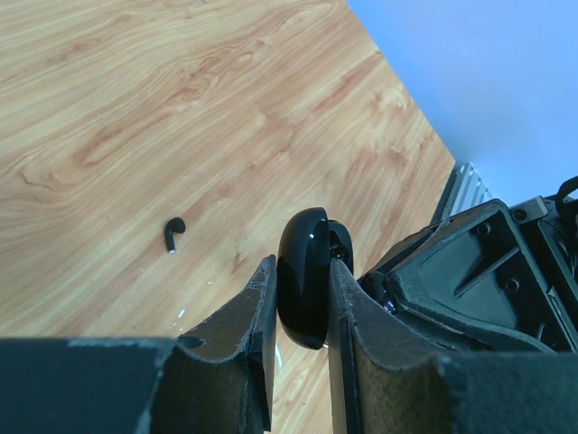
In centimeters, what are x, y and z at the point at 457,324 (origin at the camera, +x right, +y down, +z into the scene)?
(6.6, 4.2, 14.9)

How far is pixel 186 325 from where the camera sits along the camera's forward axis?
0.340 metres

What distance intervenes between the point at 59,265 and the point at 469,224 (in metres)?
0.283

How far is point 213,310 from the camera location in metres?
0.359

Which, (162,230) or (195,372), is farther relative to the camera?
(162,230)

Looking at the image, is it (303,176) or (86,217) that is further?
(303,176)

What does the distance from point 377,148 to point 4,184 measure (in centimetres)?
47.2

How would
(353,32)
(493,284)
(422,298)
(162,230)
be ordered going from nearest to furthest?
(422,298), (493,284), (162,230), (353,32)

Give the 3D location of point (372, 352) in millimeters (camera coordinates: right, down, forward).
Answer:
(15, 24, 68)

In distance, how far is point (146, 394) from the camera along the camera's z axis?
35 millimetres

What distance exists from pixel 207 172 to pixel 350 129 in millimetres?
257

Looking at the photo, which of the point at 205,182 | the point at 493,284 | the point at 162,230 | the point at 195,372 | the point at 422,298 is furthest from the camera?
the point at 205,182

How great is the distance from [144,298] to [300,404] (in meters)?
0.185

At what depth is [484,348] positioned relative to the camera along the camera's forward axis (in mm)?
157

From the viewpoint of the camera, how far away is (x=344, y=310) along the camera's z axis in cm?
9.7

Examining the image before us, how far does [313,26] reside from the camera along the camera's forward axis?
1.946ft

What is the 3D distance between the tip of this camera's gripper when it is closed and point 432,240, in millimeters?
57

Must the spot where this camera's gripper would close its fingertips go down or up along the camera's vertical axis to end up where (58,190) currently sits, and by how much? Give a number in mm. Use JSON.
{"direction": "up", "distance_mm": 40}

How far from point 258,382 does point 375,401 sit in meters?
0.034

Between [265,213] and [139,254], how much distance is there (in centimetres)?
14.3

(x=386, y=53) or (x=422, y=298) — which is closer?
(x=422, y=298)

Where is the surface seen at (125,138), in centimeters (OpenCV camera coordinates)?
(-14.7, -7.0, 35.7)

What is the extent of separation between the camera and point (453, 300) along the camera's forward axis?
15.5cm

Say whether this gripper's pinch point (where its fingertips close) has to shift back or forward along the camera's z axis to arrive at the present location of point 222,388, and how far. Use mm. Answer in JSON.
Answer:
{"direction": "back", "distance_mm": 98}

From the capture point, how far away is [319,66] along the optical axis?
1.873ft

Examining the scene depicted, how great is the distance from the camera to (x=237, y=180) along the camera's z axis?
419mm

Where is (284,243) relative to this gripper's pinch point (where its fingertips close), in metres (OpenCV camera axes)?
(-0.008, -0.009, -0.008)
